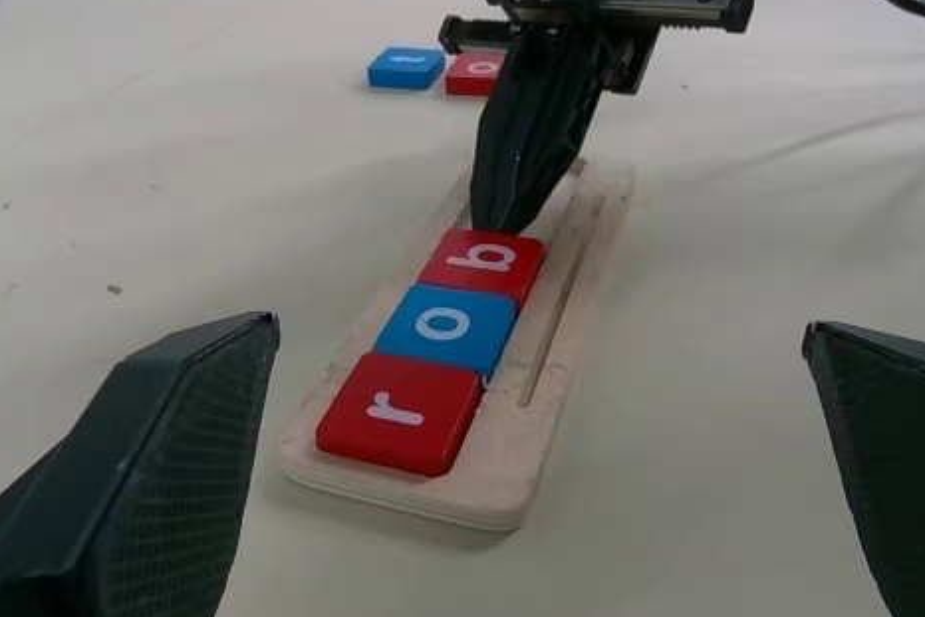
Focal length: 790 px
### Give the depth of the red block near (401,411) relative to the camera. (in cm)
18.7 cm

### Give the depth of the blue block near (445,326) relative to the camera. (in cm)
21.2 cm

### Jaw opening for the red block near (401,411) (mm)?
33 mm

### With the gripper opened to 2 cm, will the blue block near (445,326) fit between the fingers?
nope

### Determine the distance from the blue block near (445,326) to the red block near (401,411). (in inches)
1.3 in

